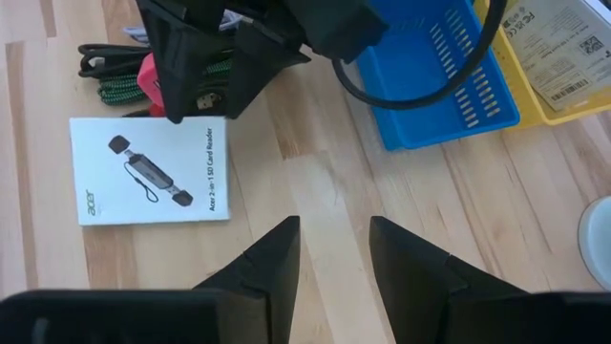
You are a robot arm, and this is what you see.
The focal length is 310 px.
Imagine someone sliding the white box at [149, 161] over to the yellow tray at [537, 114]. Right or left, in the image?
right
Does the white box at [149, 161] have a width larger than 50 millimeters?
yes
